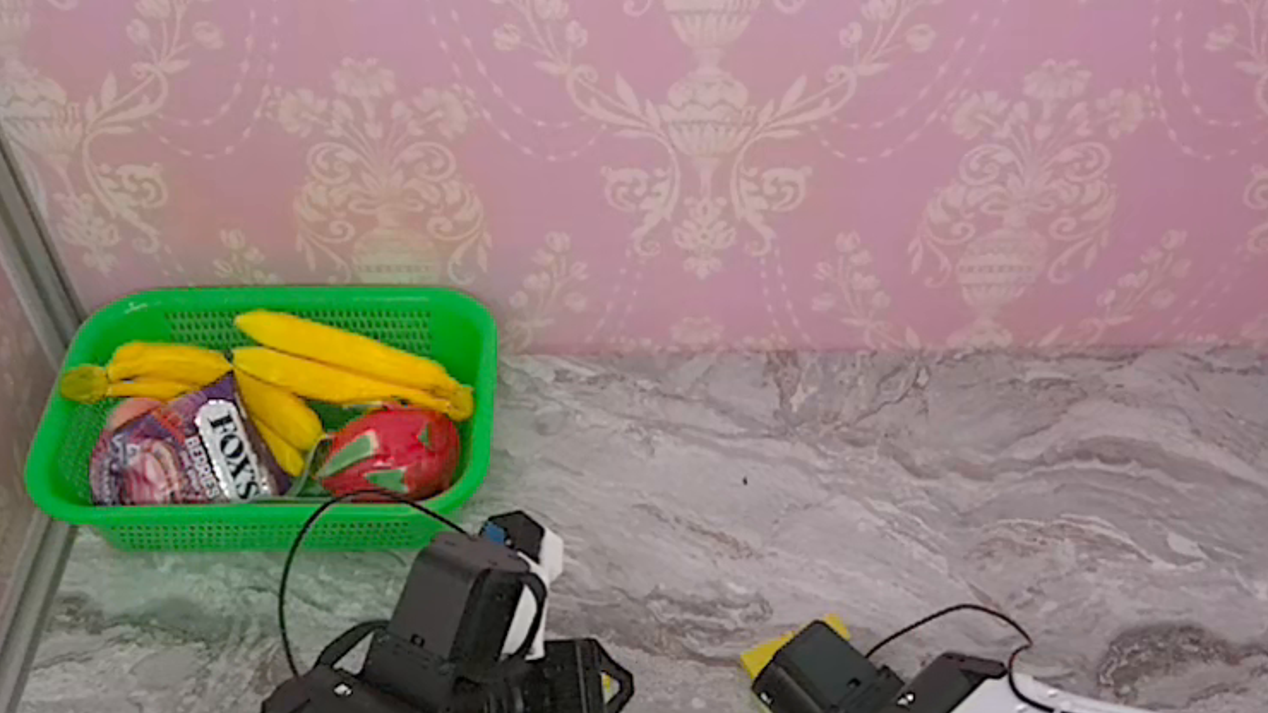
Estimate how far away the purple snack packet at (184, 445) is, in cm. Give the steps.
Physical size ~ 13.9 cm
Edge pixels: (98, 457), (269, 433)
Size in pixels = sqrt((269 - 98)**2 + (457 - 433)**2) = 173 px
Focal length ~ 1270 px
Distance from the camera = focal length * physical size / size in pixels = 1270 * 13.9 / 173 = 102.0 cm
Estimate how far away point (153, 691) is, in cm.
101.4
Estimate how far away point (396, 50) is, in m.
1.00
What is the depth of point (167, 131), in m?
1.06
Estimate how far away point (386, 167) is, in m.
1.09
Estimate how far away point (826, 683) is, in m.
0.74
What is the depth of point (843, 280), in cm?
118.1
